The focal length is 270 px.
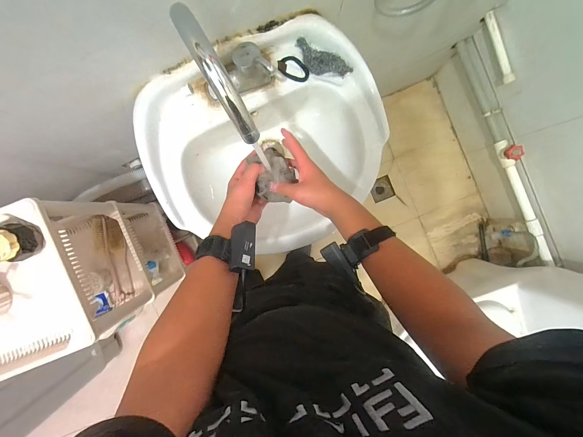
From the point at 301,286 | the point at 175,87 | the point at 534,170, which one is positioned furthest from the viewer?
the point at 534,170

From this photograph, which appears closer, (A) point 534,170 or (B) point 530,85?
(B) point 530,85

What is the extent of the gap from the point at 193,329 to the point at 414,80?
131.7cm

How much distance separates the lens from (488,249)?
1.229 meters

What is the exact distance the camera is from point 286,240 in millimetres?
552

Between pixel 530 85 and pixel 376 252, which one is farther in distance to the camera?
pixel 530 85

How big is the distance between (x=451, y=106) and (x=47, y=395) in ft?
6.171

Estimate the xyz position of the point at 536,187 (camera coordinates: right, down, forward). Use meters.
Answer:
(0.897, -0.113, 1.006)

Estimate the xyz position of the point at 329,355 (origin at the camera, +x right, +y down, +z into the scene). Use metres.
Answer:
(0.036, 0.128, 0.257)

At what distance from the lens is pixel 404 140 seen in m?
1.243

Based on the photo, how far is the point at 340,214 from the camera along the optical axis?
419 mm

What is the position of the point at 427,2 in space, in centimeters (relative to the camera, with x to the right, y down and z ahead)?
(24.9, -39.7, 50.4)

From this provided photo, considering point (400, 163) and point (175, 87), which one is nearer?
point (175, 87)

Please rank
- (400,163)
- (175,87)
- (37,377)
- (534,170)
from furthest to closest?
(400,163), (534,170), (37,377), (175,87)

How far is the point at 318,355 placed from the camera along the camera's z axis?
0.857 feet

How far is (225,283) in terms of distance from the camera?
1.174 ft

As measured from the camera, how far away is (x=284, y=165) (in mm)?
472

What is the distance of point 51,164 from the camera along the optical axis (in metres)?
0.658

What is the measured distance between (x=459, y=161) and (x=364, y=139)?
913mm

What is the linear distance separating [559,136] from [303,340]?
113.9 cm

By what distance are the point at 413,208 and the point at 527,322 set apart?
0.580 m

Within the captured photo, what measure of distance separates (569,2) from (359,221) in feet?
2.944

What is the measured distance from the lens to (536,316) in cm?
84.4
